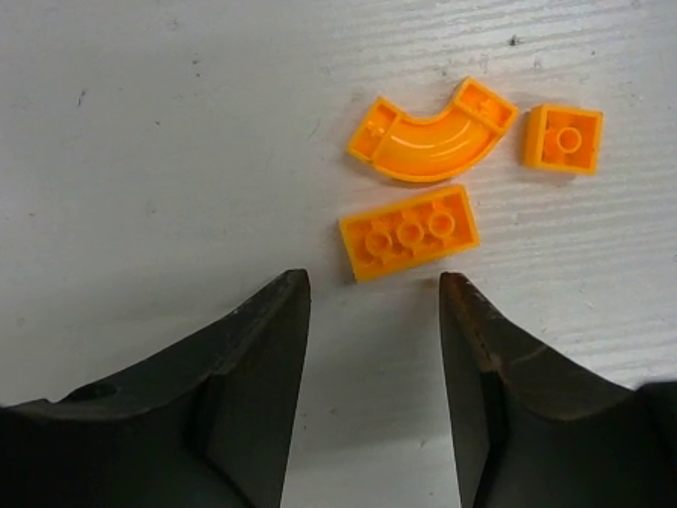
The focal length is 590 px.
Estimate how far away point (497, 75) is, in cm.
15.3
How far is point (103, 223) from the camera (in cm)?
14.6
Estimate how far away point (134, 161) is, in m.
0.146
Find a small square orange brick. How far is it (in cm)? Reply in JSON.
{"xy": [564, 135], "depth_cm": 14.9}
